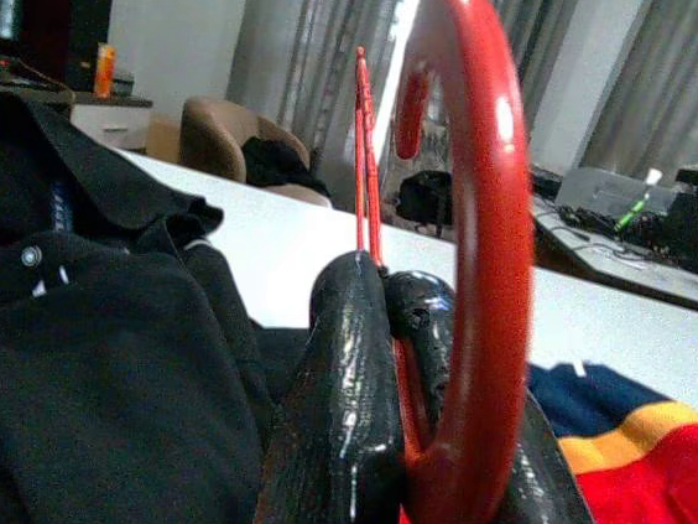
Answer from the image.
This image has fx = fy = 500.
Nearer to camera: the spot at pixel (110, 411), or the spot at pixel (397, 349)?

spot at pixel (397, 349)

Tell me the depth offset from the spot at pixel (137, 463) to the spot at pixel (157, 400). I need it in centimetres. Digits only.

3.3

Could you estimate how far the spot at pixel (590, 260) is from the camera, in centimetres? Digits only.

100.6

what depth is the spot at pixel (37, 227) at
I need it in centimetres. Digits only.

30.8

